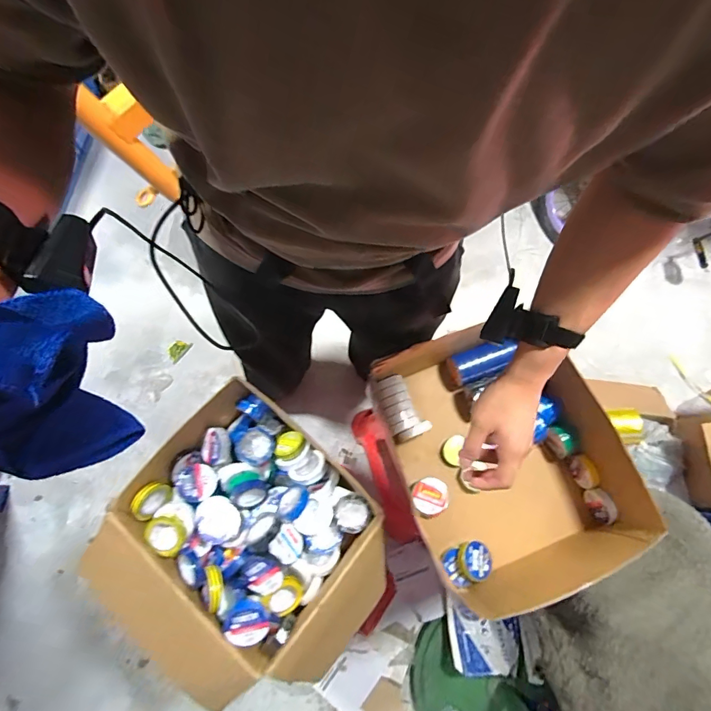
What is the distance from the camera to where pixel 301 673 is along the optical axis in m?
0.721

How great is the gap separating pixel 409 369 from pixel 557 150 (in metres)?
0.657

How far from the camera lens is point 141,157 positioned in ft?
3.172

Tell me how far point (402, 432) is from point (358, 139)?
2.129ft

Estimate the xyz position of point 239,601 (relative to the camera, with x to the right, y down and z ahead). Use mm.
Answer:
(-190, 403, 692)

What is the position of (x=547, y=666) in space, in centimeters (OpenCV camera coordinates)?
(43.6, 70.5, 96.1)

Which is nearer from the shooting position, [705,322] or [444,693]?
[444,693]

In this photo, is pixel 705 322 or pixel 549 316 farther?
pixel 705 322

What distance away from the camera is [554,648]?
0.965 meters

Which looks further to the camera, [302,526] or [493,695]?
[493,695]

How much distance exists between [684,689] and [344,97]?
3.663 feet

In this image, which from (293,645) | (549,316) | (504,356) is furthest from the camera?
(504,356)

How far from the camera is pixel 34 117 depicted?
0.297 metres

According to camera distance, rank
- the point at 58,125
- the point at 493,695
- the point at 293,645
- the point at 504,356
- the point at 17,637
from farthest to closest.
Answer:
the point at 17,637 > the point at 493,695 > the point at 504,356 > the point at 293,645 > the point at 58,125

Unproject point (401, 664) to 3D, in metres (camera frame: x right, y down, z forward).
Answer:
(0.134, 0.890, 1.222)

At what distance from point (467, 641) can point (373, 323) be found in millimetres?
967

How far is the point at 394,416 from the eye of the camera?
33.32 inches

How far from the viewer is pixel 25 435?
221 mm

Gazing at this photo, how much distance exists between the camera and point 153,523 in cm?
74.0

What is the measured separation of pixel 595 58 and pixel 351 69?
0.395ft

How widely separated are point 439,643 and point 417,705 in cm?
16.2

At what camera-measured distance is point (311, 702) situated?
1.200 meters

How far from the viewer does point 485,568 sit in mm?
811
